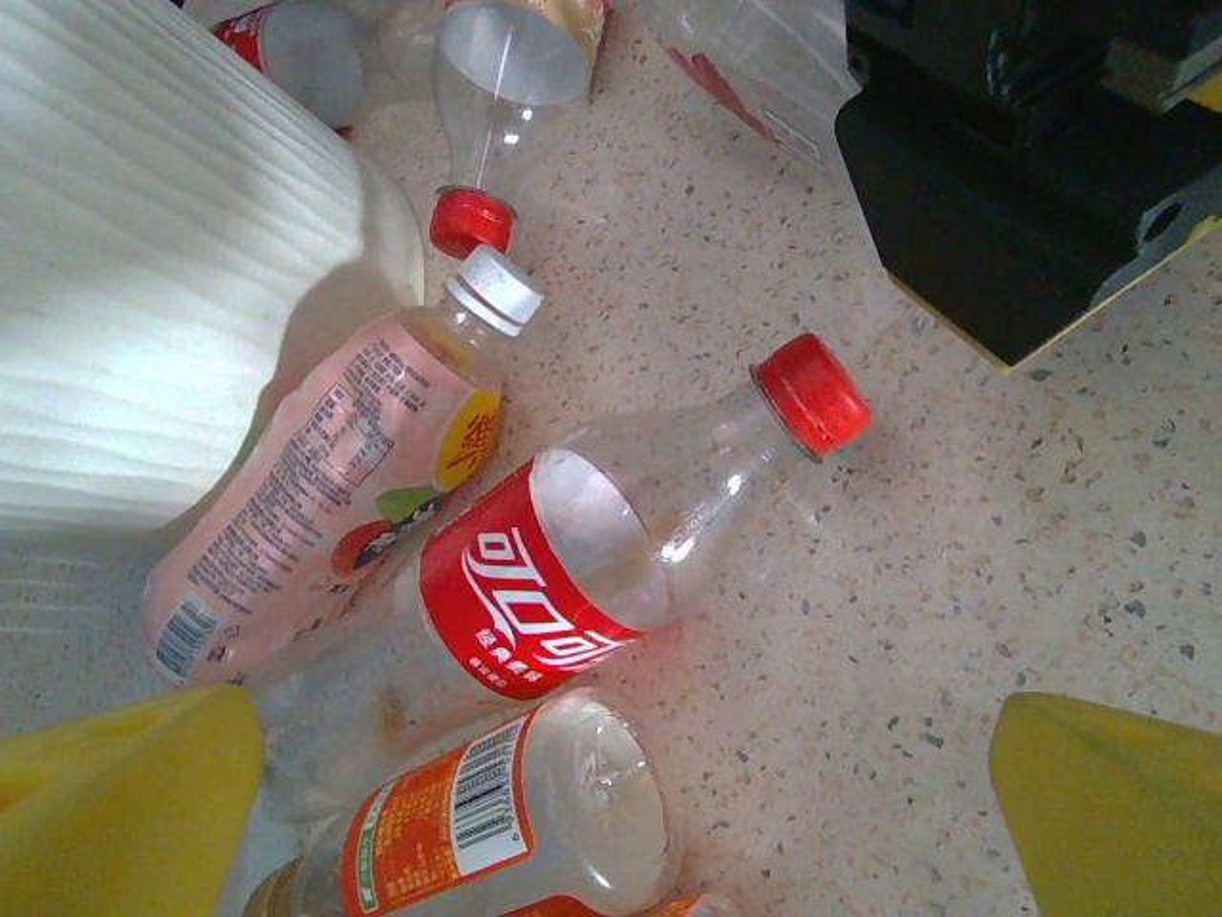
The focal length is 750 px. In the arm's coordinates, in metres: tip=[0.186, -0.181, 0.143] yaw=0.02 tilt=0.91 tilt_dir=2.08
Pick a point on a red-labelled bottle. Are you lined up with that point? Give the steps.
Red-labelled bottle: at (604, 535)
Spot straight below the gripper: (878, 706)
Gap right in the picture ~ -0.056 m
Gap up in the picture ~ 0.044 m
Picture right, in the arm's axes = (cos(yaw), sin(yaw)) = (cos(0.02), sin(0.02)) = (1.000, 0.020)
Picture up, in the arm's axes = (-sin(yaw), cos(yaw)) = (-0.020, 1.000)
Move = gap right * picture right + gap up * picture up = -0.056 * (1.000, 0.020) + 0.044 * (-0.020, 1.000) = (-0.057, 0.043) m
New position = tip + move = (0.186, -0.181) + (-0.057, 0.043) = (0.129, -0.138) m
Distance to move = sqrt((-0.057)**2 + 0.043**2) = 0.071 m
Lined up (within 0.02 m)? 0.071 >= 0.02, so no
